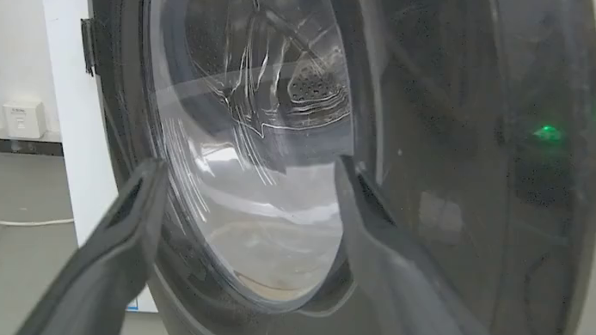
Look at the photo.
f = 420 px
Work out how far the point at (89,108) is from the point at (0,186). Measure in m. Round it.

0.72 metres

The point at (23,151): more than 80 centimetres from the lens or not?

Yes

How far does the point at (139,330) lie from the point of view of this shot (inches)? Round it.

27 inches

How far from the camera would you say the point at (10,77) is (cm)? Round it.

103 centimetres

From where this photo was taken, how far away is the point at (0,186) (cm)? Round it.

100 centimetres

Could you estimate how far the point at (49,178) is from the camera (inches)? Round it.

42 inches

